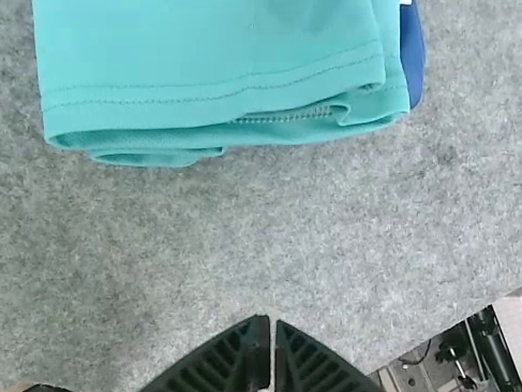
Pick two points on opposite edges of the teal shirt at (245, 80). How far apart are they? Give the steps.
True size ≈ 14.6 cm
Edge pixels: (40, 80), (404, 80)
Size in pixels = 404 - 40 = 364 px
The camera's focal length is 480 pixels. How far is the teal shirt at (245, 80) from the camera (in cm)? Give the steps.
Distance = focal length * true size / size in pixels = 480 * 14.6 / 364 = 19.3 cm
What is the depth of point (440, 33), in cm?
28.0
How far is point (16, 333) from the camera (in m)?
0.246
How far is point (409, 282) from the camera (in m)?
0.303
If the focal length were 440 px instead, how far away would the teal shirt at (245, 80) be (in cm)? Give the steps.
Distance = focal length * true size / size in pixels = 440 * 14.6 / 364 = 17.6 cm
